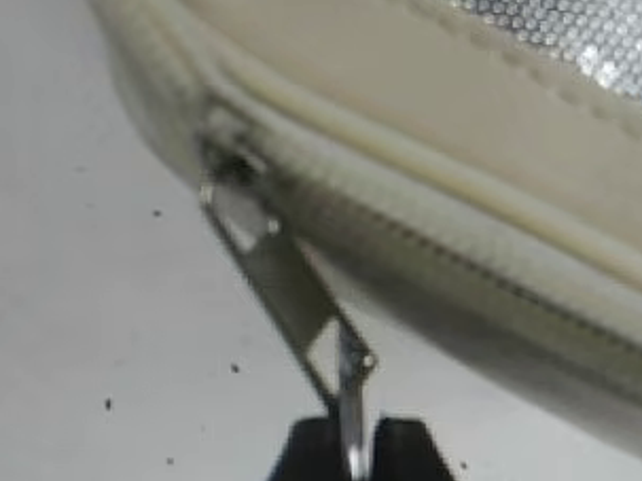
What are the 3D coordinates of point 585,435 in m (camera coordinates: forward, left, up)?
(0.241, -0.061, -0.045)

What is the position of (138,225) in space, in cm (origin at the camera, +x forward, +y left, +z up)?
(23.3, 4.1, 0.3)

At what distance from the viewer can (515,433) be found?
240mm

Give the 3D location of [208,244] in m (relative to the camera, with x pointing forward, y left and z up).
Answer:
(0.234, 0.025, -0.001)

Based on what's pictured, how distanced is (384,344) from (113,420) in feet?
0.206

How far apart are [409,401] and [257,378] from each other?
35 mm

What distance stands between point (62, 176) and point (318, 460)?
14.3 cm

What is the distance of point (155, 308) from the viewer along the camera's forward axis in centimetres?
23.4

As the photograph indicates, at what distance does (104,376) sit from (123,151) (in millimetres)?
50

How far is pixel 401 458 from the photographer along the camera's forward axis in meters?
0.106

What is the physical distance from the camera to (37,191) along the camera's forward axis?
23.1 centimetres

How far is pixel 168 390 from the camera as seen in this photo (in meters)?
0.234

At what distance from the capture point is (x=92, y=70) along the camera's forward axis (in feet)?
0.760

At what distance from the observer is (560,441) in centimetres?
24.1

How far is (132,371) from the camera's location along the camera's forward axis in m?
0.234

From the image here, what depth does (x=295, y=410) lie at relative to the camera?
237 millimetres
